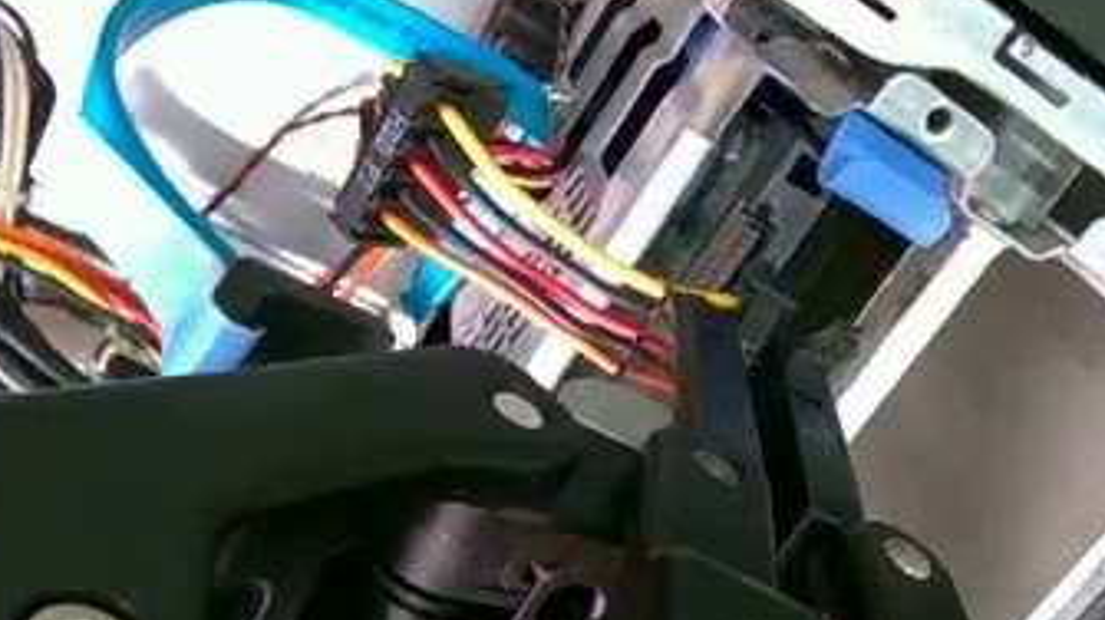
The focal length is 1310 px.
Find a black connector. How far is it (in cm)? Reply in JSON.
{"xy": [433, 84], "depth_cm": 15.4}
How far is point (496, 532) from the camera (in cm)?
10.7
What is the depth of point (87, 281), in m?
0.22
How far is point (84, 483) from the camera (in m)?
0.08
